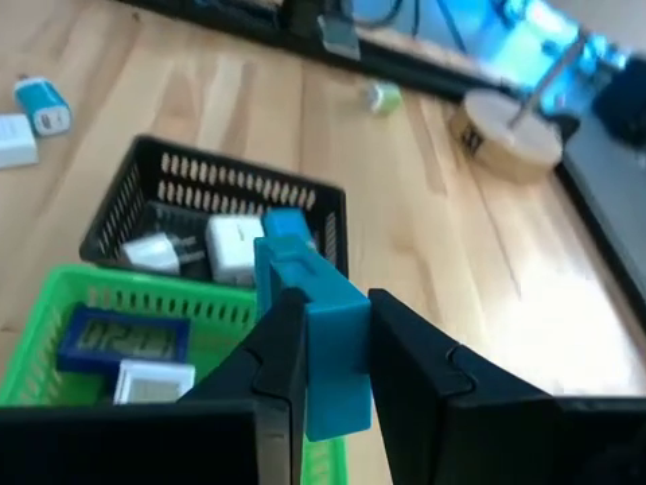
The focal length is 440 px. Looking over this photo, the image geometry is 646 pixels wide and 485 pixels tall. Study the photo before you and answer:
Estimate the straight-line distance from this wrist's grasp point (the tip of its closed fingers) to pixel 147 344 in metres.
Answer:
0.158

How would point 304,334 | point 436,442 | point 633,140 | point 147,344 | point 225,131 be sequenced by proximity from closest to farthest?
point 436,442 → point 304,334 → point 147,344 → point 225,131 → point 633,140

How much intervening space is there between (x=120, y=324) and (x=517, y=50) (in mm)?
3911

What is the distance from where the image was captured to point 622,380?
384 millimetres

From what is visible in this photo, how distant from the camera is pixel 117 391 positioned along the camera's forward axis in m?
0.197

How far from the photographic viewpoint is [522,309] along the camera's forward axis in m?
0.400

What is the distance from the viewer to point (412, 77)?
59.1 cm

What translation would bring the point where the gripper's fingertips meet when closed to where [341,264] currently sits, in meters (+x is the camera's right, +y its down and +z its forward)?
(0.006, -0.003, 0.177)

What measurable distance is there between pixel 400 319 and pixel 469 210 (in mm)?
408

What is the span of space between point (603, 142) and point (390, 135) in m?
3.072

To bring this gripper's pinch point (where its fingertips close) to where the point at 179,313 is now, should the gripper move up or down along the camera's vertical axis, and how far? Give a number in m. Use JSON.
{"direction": "down", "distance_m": 0.022}

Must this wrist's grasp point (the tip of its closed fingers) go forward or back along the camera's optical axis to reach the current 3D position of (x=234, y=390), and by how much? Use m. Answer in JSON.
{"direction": "back", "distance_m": 0.049}

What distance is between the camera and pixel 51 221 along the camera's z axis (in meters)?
0.292

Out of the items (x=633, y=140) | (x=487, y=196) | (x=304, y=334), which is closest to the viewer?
(x=304, y=334)

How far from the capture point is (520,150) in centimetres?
52.6

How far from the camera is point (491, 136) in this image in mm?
523

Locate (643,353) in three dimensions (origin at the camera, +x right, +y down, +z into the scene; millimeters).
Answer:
(296, 103, 418)

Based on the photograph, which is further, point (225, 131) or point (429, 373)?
point (225, 131)

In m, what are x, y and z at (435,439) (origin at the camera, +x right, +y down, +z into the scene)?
(0.016, 0.028, 0.064)

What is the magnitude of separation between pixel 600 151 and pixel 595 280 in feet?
9.457

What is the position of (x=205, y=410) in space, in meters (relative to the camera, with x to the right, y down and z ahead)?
(-0.009, 0.013, 0.035)

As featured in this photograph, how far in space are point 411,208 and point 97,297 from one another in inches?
11.78

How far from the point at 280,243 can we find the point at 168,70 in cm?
38.4

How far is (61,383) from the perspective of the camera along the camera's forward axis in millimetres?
218

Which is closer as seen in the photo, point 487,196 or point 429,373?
point 429,373

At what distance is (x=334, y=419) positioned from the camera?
9.7 centimetres

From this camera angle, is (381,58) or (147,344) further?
(381,58)
